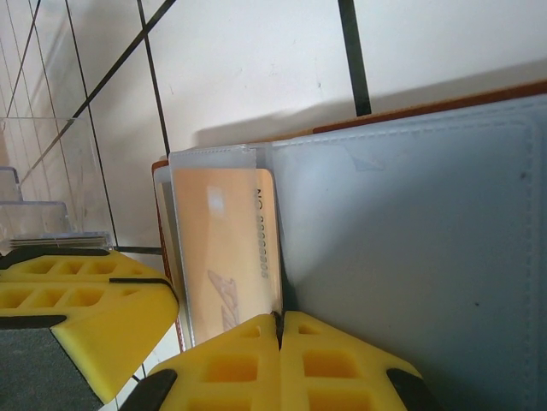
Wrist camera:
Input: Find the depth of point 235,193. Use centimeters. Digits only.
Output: 9.5
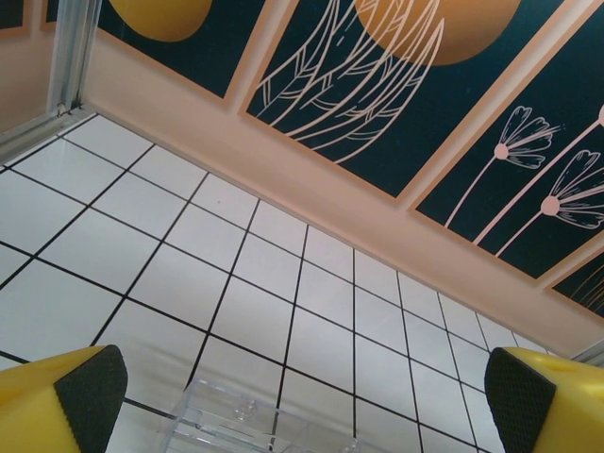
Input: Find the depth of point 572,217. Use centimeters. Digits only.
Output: 66.4
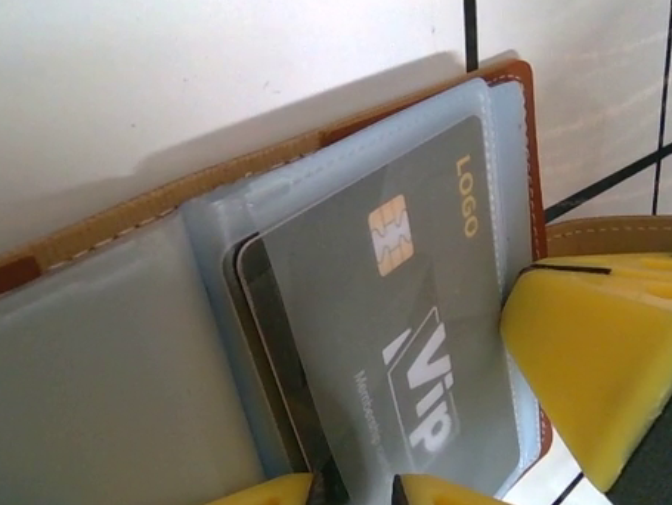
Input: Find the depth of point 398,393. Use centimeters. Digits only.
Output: 9.8
